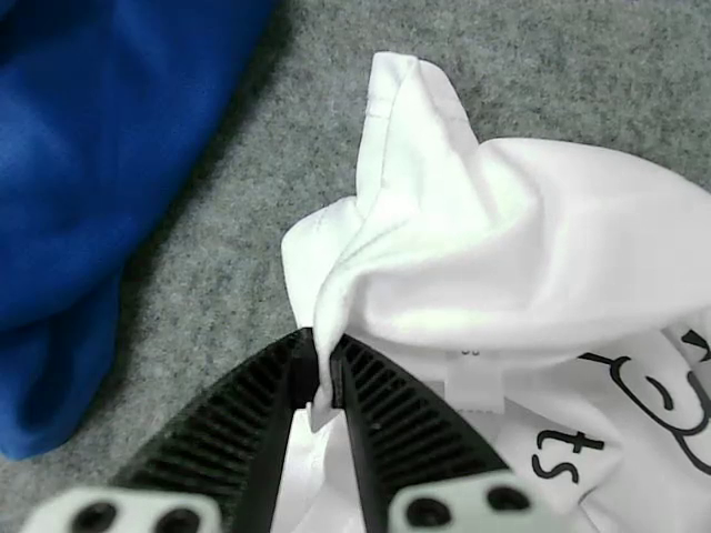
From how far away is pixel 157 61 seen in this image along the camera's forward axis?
149 mm

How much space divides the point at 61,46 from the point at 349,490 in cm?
14.7

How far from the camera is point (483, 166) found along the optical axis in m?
0.141

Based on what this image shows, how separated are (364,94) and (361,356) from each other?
98 millimetres

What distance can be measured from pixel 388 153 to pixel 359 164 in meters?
0.020

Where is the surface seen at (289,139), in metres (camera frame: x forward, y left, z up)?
(0.171, 0.018, 0.041)

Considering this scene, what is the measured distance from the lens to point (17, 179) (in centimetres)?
13.1

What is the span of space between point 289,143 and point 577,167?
0.294 ft

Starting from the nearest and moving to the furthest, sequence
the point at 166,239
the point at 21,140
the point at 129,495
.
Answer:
1. the point at 129,495
2. the point at 21,140
3. the point at 166,239

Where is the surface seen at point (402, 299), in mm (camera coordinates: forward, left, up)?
(136, -16, -10)

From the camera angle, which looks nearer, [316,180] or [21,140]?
[21,140]

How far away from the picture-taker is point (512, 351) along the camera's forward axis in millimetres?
141

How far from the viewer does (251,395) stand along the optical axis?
9.9 centimetres

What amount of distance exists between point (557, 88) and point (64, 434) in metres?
0.193

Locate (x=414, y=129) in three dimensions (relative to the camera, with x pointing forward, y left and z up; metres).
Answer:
(0.145, -0.021, 0.038)

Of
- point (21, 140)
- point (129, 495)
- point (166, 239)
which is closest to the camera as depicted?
point (129, 495)

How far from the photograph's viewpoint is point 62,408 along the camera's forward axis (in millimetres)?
145

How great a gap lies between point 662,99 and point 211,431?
0.573 feet

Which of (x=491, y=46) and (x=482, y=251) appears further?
(x=491, y=46)

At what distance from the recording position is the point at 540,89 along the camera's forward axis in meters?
0.172

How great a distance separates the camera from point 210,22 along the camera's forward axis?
15.6 centimetres

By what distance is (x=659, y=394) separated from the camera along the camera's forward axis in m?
0.148

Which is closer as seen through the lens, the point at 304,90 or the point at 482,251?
the point at 482,251
